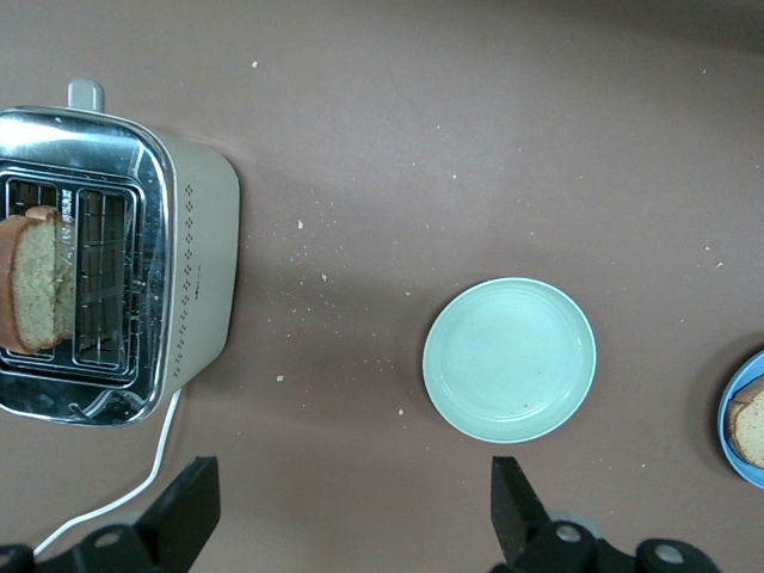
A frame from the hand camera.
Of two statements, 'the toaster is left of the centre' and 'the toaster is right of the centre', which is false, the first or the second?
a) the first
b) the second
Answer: b) the second
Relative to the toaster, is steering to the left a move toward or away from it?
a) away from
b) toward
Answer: b) toward
